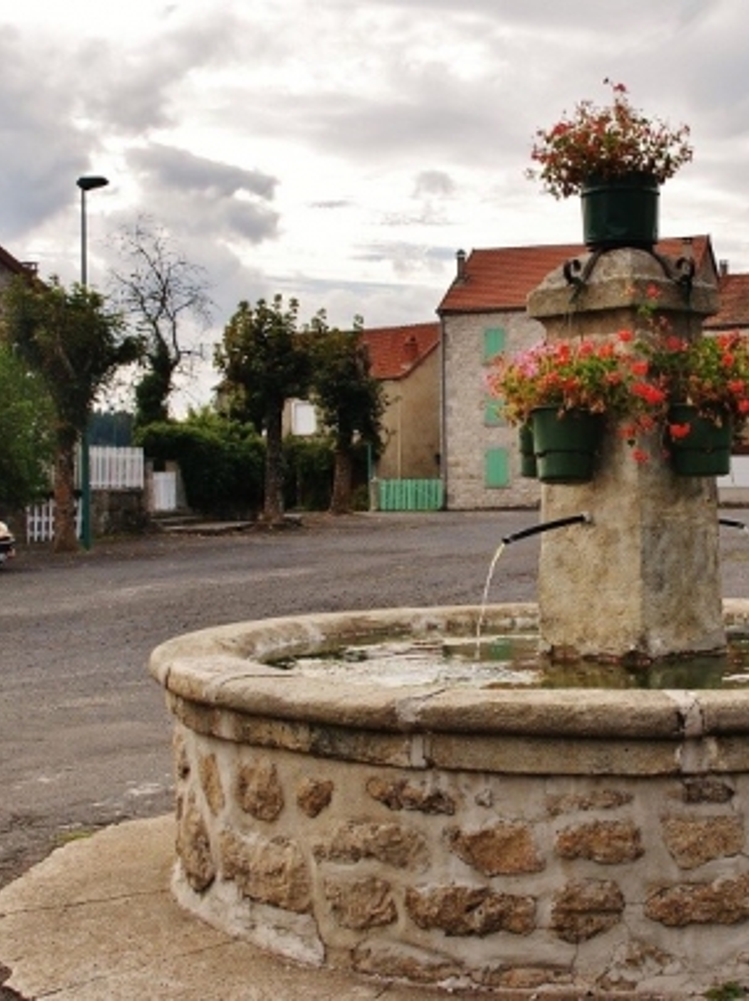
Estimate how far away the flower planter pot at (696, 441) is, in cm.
523.4
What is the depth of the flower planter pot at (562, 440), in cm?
525.0
